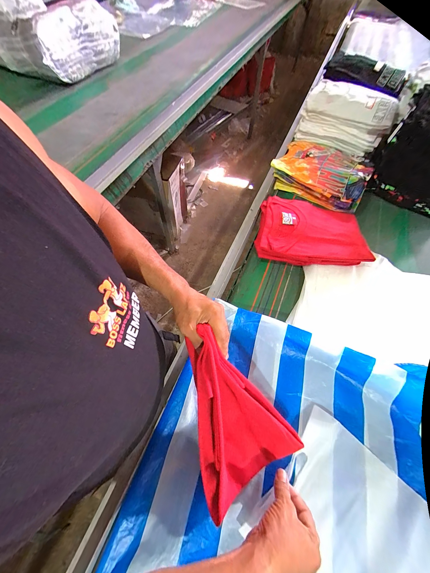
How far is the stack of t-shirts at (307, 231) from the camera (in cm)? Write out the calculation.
Edges: (256, 237), (375, 258)
True size ≈ 35.8 cm
Apparent size = sqrt((375 - 256)^2 + (258 - 237)^2) = 121 px
Focal length ≈ 210 px
Distance from the camera = focal length * true size / apparent size = 210 * 35.8 / 121 = 62.1 cm
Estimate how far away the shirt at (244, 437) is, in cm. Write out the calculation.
Edges: (197, 325), (298, 451)
True size ≈ 27.1 cm
Apparent size = sqrt((298 - 197)^2 + (451 - 325)^2) = 161 px
Distance from the camera = focal length * true size / apparent size = 210 * 27.1 / 161 = 35.3 cm
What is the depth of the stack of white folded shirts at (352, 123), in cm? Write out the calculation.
Edges: (302, 107), (389, 133)
True size ≈ 34.7 cm
Apparent size = sqrt((389 - 302)^2 + (133 - 107)^2) = 91 px
Distance from the camera = focal length * true size / apparent size = 210 * 34.7 / 91 = 80.1 cm
